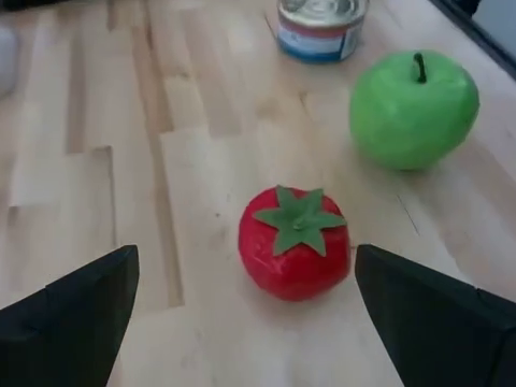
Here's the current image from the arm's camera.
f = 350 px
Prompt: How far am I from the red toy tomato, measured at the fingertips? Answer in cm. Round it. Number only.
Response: 7

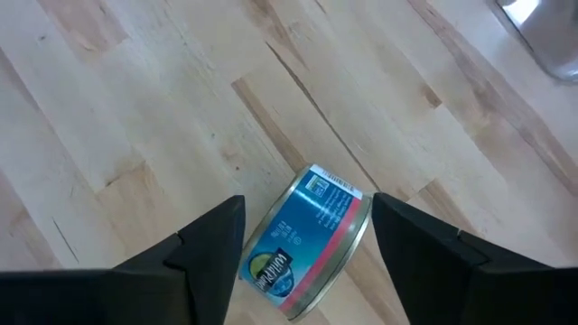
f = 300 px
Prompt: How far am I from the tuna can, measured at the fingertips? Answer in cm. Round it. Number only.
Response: 4

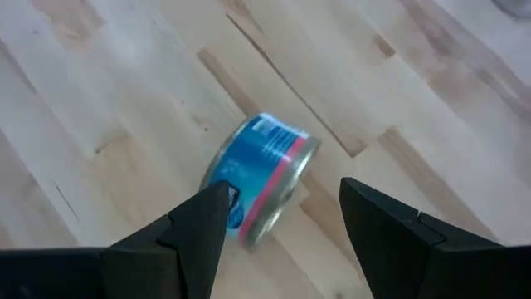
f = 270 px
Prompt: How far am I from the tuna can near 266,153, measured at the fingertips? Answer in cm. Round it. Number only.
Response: 4

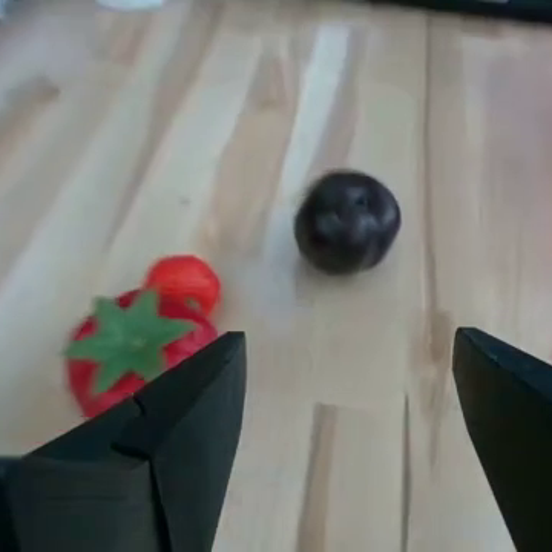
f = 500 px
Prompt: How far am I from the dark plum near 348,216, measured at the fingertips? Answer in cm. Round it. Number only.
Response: 15

